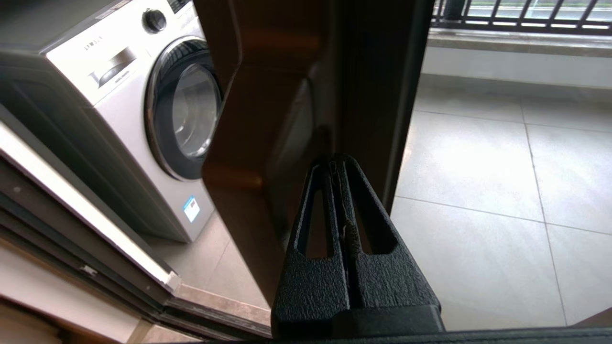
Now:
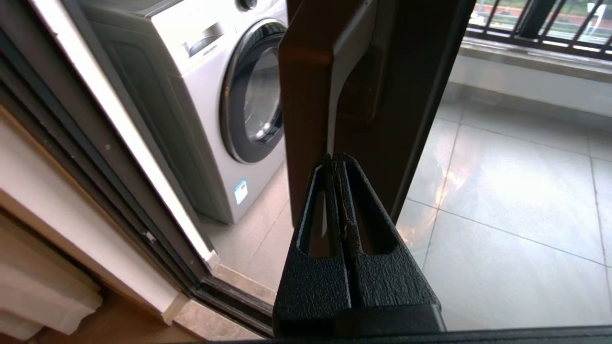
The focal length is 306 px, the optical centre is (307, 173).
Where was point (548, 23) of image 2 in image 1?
[467, 3]
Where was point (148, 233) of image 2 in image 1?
[86, 267]
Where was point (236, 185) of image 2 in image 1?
[185, 203]
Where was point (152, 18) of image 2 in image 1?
[47, 54]
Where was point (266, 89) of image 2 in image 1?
[199, 104]
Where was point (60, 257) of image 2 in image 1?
[2, 307]
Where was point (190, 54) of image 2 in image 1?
[100, 84]
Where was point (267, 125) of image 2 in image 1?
[208, 140]
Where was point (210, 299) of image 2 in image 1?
[174, 320]
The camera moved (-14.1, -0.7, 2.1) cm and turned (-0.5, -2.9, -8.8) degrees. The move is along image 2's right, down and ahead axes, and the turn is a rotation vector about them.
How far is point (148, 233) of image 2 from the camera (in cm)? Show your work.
Match in image 1: (86, 267)
Lens distortion: small
Corrected for the turn = (86, 267) rotated by (0.5, 2.9, 8.8) degrees = (98, 228)
Parallax in x = 98 - 148 = -50 px
Pixels from centre = 98 - 307 = -209 px
Depth = (focal length * move right - pixels from centre * move ahead) / parallax = (306 * (-14.1) - (-209) * 2.1) / (-50) = (-4314.6 - (-438.9)) / (-50) = -3875.7 / (-50) = 77.5 cm
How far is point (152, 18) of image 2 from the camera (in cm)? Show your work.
Match in image 1: (47, 54)
Lens distortion: small
Corrected for the turn = (47, 54) rotated by (0.5, 2.9, 8.8) degrees = (92, 20)
Parallax in x = 92 - 152 = -60 px
Pixels from centre = 92 - 307 = -215 px
Depth = (focal length * move right - pixels from centre * move ahead) / parallax = (306 * (-14.1) - (-215) * 2.1) / (-60) = (-4314.6 - (-451.5)) / (-60) = -3863.1 / (-60) = 64.4 cm
